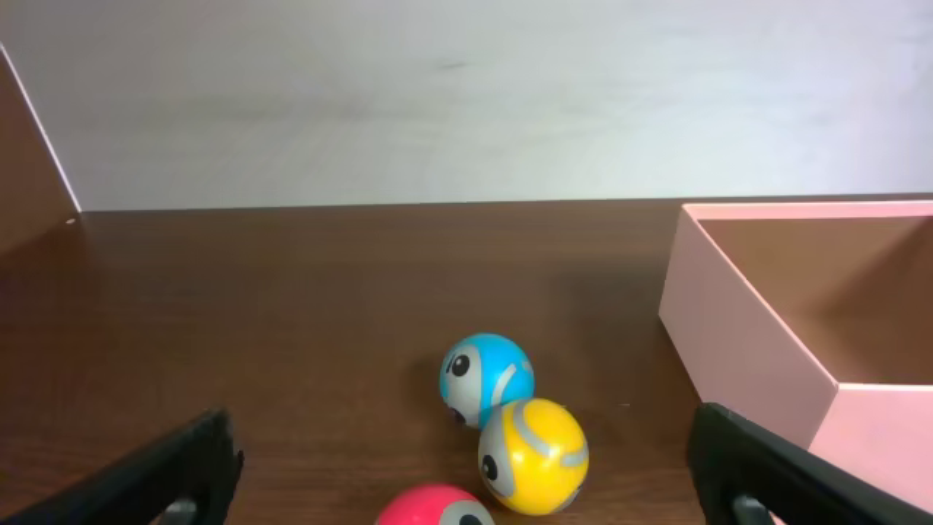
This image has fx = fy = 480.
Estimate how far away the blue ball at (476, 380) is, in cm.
29.0
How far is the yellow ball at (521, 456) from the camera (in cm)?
24.0
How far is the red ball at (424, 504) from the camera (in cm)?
21.2
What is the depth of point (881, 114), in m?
0.568
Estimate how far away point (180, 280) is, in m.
0.478
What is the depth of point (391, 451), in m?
0.293
